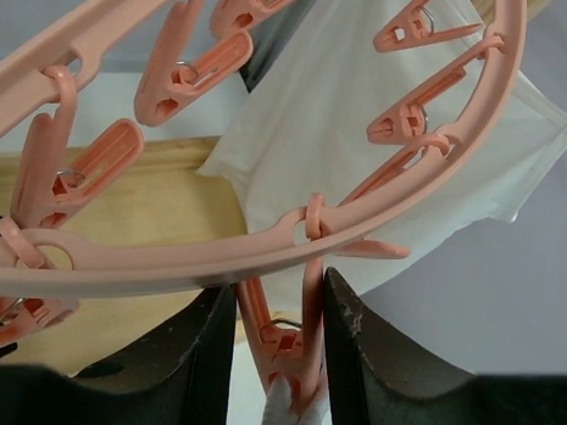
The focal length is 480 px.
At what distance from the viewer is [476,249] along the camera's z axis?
0.486m

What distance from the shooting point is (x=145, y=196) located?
21.83 inches

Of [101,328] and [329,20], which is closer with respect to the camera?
[329,20]

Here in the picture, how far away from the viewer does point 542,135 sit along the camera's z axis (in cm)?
29.2

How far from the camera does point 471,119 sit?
6.37 inches

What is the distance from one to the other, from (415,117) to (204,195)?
43.0 cm

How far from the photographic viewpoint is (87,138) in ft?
1.849

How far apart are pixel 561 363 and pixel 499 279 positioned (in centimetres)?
9.2

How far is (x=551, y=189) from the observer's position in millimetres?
416

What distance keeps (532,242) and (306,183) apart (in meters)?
0.222

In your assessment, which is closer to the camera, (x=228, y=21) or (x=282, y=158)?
(x=228, y=21)

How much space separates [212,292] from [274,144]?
0.395 m

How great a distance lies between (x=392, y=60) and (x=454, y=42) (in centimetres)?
5.2

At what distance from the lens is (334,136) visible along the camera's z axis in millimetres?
440

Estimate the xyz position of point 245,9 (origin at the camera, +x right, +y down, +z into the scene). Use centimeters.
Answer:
(-1.6, -8.4, 19.5)

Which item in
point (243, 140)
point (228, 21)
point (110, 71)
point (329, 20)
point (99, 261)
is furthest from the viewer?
point (110, 71)

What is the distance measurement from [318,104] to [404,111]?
0.257 m

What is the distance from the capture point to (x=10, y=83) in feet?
0.375

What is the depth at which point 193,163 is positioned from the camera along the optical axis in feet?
1.929

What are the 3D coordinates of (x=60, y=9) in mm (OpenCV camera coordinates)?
(-250, -228, 534)

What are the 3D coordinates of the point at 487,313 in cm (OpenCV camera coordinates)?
(21.0, 10.5, 48.8)

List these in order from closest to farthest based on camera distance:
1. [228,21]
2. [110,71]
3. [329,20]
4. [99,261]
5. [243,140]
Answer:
[99,261]
[228,21]
[329,20]
[243,140]
[110,71]

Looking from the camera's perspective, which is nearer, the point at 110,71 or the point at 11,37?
the point at 11,37
